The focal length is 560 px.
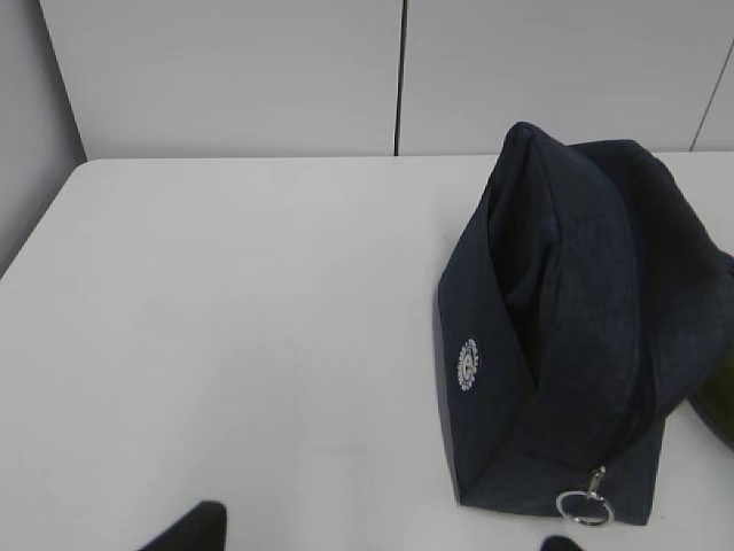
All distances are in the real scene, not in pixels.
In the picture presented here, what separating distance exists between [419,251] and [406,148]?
8.65 inches

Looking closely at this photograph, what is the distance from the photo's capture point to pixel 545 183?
350 millimetres

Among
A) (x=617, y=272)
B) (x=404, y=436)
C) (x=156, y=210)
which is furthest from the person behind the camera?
(x=156, y=210)

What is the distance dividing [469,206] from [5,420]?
1.557 feet

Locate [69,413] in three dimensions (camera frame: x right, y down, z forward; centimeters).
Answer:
(-23.3, 12.3, 44.6)

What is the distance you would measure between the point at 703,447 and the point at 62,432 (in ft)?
1.565

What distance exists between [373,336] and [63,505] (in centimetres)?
25.9

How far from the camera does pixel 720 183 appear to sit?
0.717 metres

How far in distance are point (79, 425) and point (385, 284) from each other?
28.2 centimetres

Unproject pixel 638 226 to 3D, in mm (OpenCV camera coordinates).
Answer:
(158, -18, 331)

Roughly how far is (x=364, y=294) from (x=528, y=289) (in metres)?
0.216

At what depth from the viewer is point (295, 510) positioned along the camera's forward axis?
0.387 metres

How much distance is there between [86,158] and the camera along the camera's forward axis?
75.3 cm

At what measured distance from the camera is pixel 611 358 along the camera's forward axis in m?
0.296

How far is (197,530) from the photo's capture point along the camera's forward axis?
0.119 meters

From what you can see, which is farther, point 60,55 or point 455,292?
point 60,55

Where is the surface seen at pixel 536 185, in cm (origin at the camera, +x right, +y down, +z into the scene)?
(10.9, -4.6, 36.4)

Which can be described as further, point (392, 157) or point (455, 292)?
point (392, 157)

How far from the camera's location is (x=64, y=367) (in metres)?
0.479

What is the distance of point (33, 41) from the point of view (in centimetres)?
64.6

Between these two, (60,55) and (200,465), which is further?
(60,55)

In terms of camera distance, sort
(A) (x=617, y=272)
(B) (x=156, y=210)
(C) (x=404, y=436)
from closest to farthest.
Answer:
(A) (x=617, y=272) < (C) (x=404, y=436) < (B) (x=156, y=210)

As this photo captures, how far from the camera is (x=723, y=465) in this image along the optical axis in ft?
1.321
